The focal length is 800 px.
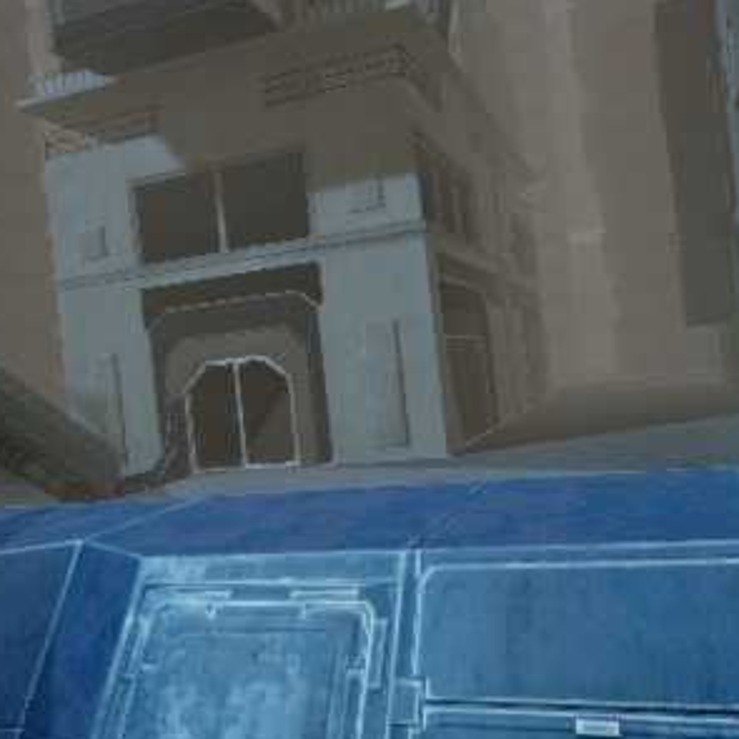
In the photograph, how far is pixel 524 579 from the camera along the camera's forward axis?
2.07 m

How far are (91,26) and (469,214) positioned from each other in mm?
13720

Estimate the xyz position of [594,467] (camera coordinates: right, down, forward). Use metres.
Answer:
(4.65, 1.99, 16.60)

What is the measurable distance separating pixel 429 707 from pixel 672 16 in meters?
32.5

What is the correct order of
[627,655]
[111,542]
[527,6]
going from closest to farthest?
[627,655], [111,542], [527,6]

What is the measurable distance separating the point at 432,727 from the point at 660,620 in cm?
60

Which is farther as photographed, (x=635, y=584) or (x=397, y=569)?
(x=397, y=569)

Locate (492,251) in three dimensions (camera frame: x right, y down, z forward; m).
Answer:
(4.72, -4.56, 30.74)

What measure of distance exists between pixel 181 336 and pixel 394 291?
675cm

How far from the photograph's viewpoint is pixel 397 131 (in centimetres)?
2131

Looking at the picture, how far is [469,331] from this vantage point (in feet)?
83.2

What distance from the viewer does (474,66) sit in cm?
3195

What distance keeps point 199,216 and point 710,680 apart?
23162 millimetres

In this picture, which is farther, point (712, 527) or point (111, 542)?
point (111, 542)

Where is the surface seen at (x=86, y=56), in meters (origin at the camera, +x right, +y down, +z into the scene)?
(-7.87, -8.73, 22.08)

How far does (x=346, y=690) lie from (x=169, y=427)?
70.3 feet

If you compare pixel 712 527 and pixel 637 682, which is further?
pixel 712 527

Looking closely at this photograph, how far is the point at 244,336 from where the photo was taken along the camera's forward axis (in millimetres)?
23015

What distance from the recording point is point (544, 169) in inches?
3024

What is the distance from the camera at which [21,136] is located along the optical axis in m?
48.3

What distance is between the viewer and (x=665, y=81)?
29.4m

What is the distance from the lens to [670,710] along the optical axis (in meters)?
1.79

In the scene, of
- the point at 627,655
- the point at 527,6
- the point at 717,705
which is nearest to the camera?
the point at 717,705
